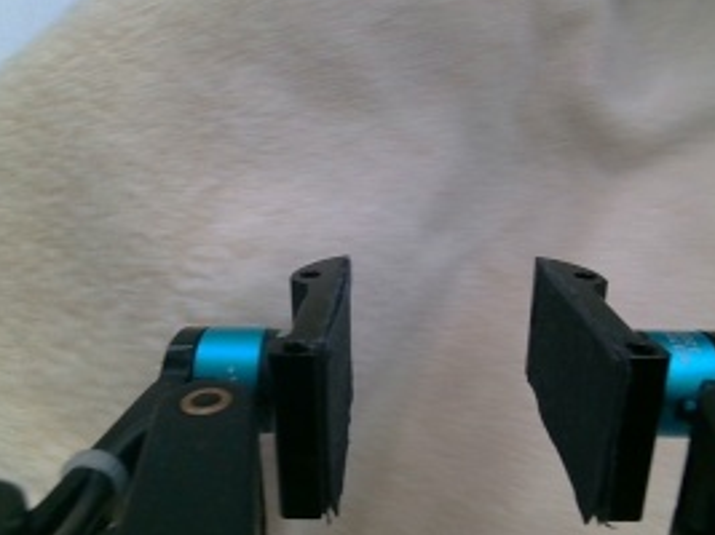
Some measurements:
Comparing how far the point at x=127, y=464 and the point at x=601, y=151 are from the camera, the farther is the point at x=601, y=151.
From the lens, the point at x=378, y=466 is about 16 centimetres away.
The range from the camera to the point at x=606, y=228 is 20 centimetres.
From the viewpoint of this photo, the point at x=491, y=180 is 22 centimetres away.
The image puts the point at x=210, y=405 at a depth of 7 centimetres.
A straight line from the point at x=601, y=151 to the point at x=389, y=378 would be 13 centimetres long.
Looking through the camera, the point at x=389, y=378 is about 18 centimetres away.
